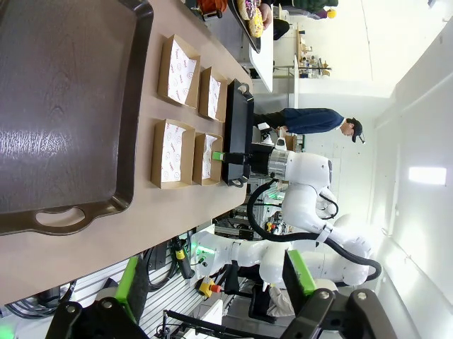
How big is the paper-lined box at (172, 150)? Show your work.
Actual span ~ 15.7 cm
Opposite edges: (170, 187), (175, 121)
Span in pixels = sqrt((175 - 170)**2 + (187 - 121)**2) = 66 px
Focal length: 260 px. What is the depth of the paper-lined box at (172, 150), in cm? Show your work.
Distance from the camera = focal length * actual span / span in pixels = 260 * 15.7 / 66 = 61.8 cm
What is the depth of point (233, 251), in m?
1.04
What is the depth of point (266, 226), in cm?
272.4
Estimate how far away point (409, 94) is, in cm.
280.8
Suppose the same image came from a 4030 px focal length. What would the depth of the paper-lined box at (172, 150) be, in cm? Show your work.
Distance from the camera = focal length * actual span / span in pixels = 4030 * 15.7 / 66 = 958.7 cm
